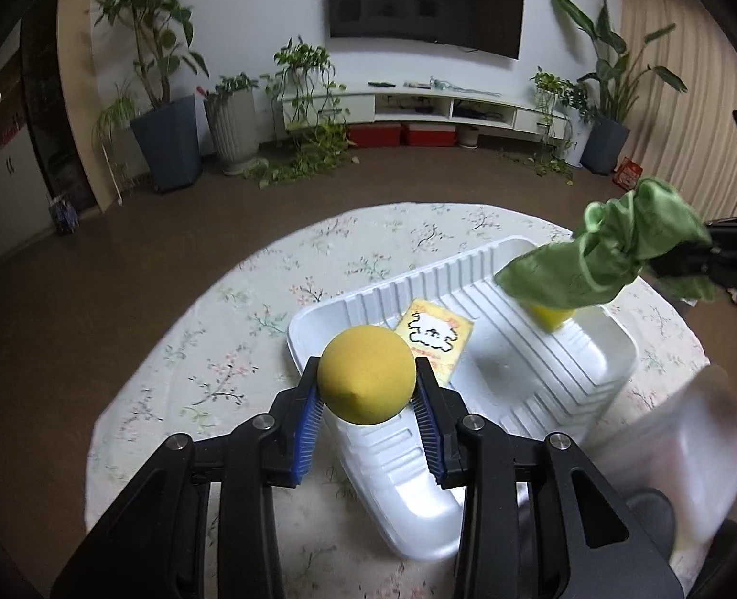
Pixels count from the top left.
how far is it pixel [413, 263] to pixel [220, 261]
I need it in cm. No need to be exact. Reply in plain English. Going straight from pixel [413, 263] to pixel [220, 261] covers 94 cm.
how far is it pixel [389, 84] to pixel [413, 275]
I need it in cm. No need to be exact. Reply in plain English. Going straight from pixel [389, 84] to pixel [413, 275] covers 176 cm.
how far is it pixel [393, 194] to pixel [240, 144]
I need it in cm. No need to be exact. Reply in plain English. Going straight from pixel [393, 194] to pixel [240, 144] covers 89 cm.
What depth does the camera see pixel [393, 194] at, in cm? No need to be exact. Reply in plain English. The distance from the camera to pixel [393, 194] is 131 cm.
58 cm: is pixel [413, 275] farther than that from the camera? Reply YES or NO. NO.
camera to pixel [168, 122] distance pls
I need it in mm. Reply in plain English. Along the camera's viewing axis, pixel [168, 122] is 1081 mm out.
